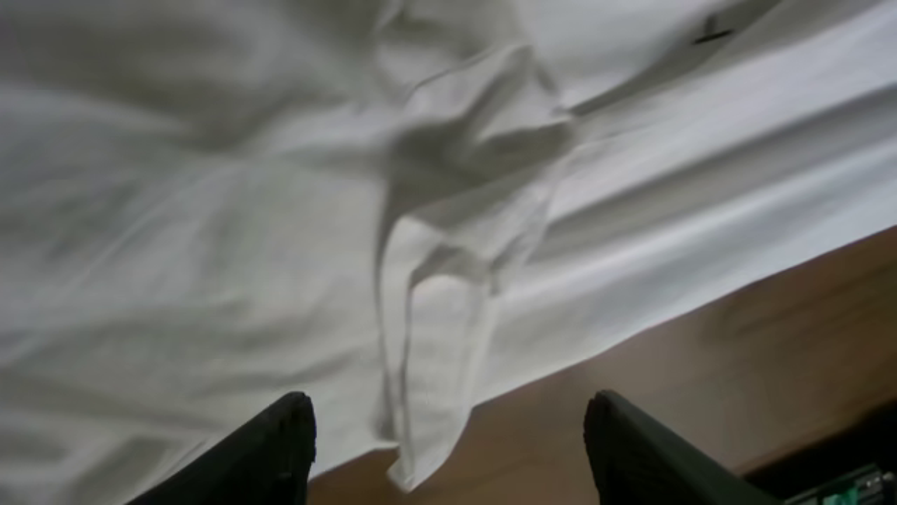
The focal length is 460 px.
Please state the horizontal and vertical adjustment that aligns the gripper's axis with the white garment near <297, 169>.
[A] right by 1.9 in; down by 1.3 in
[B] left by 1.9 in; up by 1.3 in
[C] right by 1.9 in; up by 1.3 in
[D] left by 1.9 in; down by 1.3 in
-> B
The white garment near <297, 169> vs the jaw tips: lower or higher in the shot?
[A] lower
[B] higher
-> B
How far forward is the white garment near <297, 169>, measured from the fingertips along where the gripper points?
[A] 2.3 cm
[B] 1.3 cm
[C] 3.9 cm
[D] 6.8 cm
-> D
